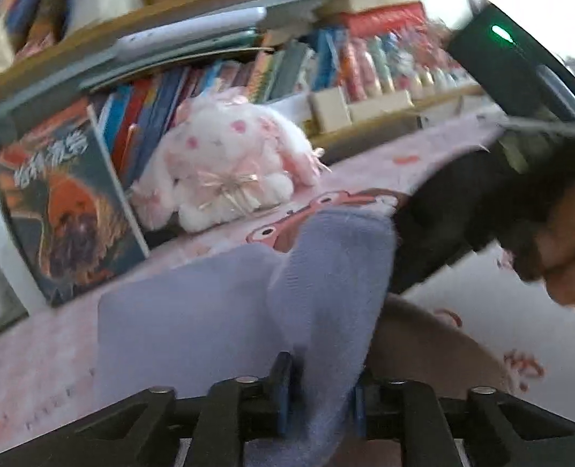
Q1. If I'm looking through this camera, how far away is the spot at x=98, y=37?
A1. 47.0 centimetres

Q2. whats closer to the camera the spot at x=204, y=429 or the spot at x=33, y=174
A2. the spot at x=204, y=429

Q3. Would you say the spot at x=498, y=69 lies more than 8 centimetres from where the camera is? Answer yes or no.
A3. yes

